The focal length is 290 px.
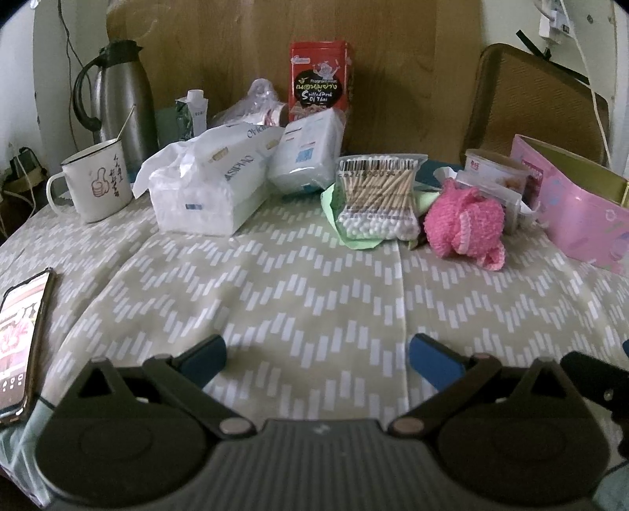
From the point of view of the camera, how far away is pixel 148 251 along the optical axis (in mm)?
205

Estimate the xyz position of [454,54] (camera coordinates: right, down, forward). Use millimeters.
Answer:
(229, -373, 367)

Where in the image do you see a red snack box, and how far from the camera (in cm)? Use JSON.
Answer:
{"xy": [320, 84], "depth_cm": 34.5}

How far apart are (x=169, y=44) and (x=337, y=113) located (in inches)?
16.75

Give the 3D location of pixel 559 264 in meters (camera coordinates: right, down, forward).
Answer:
(0.207, -0.005, 0.194)

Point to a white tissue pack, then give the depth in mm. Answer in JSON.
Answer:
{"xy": [215, 184], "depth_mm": 204}

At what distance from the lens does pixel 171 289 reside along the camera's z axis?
17.5 cm

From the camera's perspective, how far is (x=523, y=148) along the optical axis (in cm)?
33.1

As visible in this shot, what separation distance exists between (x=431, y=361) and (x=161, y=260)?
0.635 ft

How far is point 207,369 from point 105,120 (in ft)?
1.602

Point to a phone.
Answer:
(21, 334)

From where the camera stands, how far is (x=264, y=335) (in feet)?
0.489

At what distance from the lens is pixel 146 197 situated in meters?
0.307

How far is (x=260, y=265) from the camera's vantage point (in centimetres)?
19.6

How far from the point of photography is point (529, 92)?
0.359 meters

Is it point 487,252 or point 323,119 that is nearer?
point 487,252

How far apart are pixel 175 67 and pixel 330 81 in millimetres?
331

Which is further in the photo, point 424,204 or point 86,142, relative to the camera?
point 86,142

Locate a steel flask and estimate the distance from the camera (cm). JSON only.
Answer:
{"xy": [117, 106], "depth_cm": 34.4}

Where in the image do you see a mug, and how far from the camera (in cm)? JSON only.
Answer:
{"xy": [96, 184], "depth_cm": 24.5}

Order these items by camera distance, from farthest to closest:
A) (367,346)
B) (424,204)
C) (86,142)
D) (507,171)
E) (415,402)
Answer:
1. (86,142)
2. (507,171)
3. (424,204)
4. (367,346)
5. (415,402)

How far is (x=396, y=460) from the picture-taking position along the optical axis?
47 mm

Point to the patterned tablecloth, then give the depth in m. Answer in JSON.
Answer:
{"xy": [298, 291], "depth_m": 0.176}
